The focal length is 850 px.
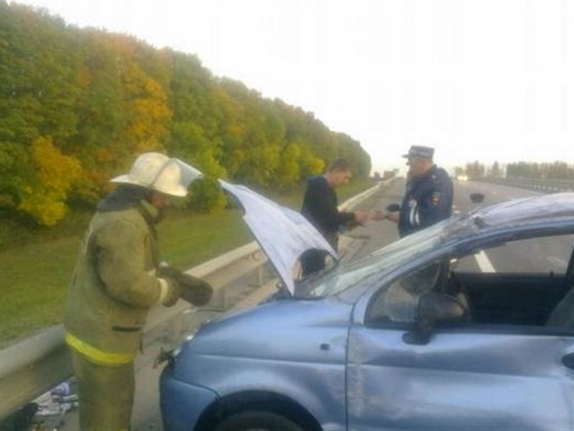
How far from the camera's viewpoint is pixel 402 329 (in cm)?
385

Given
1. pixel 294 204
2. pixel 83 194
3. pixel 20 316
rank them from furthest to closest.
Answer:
1. pixel 294 204
2. pixel 83 194
3. pixel 20 316

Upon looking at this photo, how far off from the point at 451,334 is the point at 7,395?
7.28ft

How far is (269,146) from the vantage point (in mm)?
37591

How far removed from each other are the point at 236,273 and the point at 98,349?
3.94 meters

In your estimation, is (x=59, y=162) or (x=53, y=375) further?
(x=59, y=162)

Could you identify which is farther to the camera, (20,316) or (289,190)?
(289,190)

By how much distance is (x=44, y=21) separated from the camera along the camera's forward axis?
17921mm

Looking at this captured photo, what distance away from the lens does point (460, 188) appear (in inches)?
2658

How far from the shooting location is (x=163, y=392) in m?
4.31

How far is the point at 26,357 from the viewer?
4337 millimetres

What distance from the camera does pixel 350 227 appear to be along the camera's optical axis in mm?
8526

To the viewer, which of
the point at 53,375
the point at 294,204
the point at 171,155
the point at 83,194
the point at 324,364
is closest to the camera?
the point at 324,364

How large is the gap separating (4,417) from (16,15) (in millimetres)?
14046

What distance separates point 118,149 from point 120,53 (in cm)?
270

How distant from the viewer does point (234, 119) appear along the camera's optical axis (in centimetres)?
3212

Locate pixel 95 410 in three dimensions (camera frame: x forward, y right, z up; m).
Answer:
(4.32, -0.97, -0.99)

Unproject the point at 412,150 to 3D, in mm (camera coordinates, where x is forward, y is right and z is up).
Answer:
(7538, 1123, 578)

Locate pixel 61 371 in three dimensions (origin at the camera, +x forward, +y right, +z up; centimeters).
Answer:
(481, -127, -88)

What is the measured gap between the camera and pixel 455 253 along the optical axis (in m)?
3.94

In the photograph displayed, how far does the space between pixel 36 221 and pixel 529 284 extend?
1450 cm

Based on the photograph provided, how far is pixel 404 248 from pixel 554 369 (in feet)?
4.10

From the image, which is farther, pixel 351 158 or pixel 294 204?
pixel 351 158
